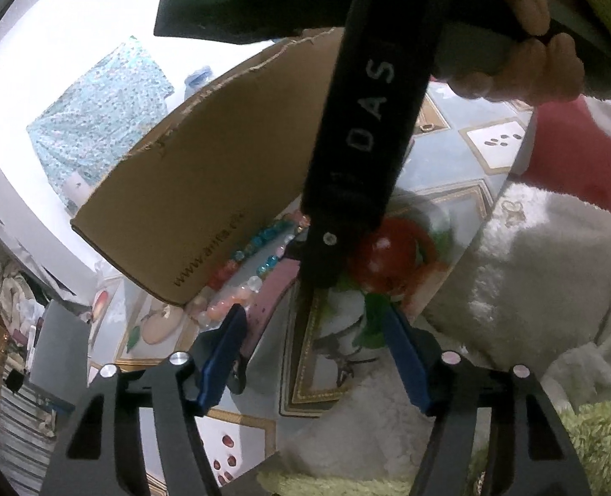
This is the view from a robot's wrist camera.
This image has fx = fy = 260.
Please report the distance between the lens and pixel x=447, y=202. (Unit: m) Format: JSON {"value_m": 0.151}
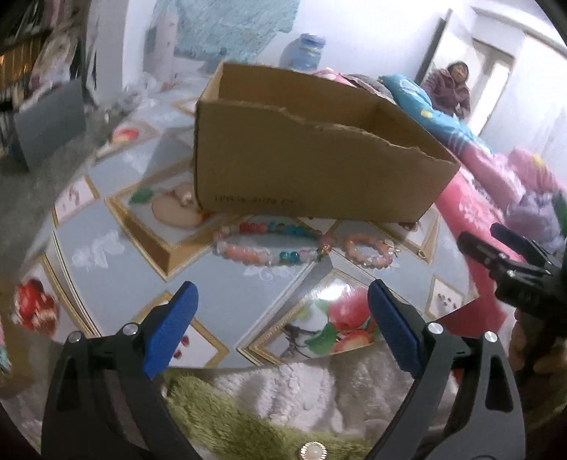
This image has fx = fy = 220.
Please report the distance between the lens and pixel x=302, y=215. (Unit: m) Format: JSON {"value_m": 0.241}
